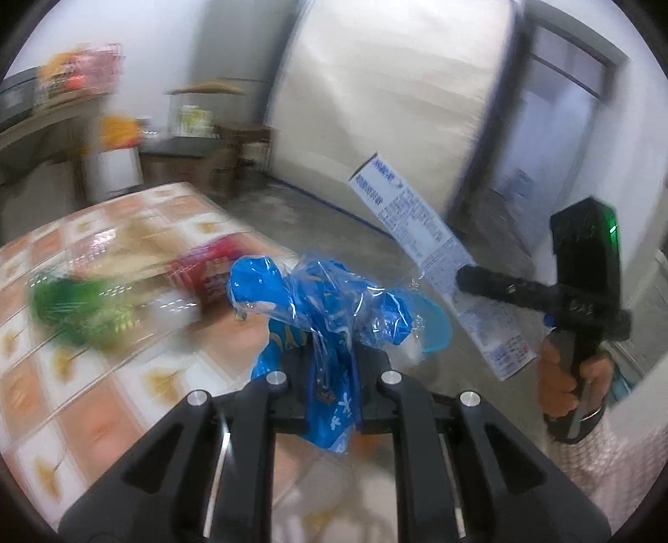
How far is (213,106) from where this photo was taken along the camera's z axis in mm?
1476

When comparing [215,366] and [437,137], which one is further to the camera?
[437,137]

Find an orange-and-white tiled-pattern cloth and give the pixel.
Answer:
(84,397)

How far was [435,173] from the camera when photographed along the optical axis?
4.254ft

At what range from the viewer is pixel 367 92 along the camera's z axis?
4.280ft

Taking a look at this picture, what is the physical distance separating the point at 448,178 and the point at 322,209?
82.0 centimetres

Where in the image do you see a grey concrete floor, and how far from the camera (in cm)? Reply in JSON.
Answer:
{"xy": [292, 217], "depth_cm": 148.5}

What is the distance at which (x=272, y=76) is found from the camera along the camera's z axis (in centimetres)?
161.3

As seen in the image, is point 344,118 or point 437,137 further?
point 344,118

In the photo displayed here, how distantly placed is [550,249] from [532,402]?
1587 mm

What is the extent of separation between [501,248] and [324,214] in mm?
1644

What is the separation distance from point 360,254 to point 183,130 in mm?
1717

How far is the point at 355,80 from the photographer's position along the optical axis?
1310 mm

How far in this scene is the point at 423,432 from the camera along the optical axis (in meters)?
0.055

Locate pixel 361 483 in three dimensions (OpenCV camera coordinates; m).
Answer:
(0.023, 0.191, 0.166)

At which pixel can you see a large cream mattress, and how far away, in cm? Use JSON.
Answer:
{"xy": [376, 104], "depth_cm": 131.1}

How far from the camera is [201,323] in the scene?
0.254 metres

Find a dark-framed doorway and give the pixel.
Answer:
[564, 117]

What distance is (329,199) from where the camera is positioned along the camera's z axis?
66.73 inches

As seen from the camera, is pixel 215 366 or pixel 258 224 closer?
pixel 215 366

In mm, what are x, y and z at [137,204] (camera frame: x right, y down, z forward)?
(-403, -128, 400)
